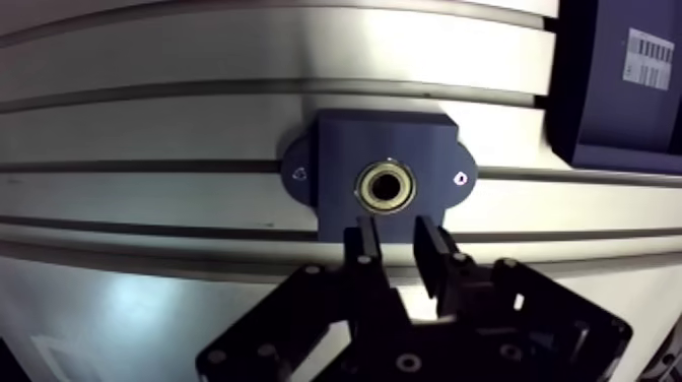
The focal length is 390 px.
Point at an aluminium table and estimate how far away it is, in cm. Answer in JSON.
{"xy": [152, 61], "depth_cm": 20.4}
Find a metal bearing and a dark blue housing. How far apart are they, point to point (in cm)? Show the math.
Metal bearing: at (386, 185), depth: about 21.4 cm
Dark blue housing: at (335, 152), depth: about 20.4 cm
Gap in the image plane: about 3.3 cm
Depth gap = 21.4 - 20.4 = 1.0 cm
Straight-line distance = sqrt(gap in the image plane^2 + depth gap^2) = sqrt(3.3^2 + 1.0^2) = 3.4 cm
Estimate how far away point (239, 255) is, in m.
0.27
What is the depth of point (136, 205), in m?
0.25
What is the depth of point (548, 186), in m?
0.24
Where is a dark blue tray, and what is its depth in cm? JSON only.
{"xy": [618, 81], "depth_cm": 19.5}
